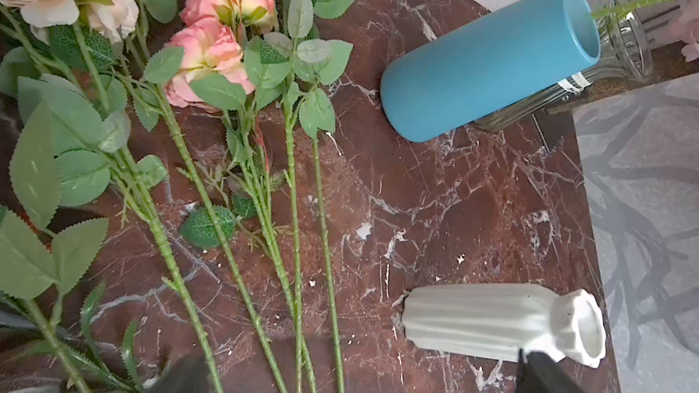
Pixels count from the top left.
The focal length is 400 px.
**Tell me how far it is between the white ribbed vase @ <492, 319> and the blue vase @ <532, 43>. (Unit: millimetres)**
223mm

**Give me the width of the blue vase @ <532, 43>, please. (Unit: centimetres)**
8.3cm

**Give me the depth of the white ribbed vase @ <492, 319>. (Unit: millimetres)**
344mm

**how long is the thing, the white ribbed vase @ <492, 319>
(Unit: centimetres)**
18.0cm

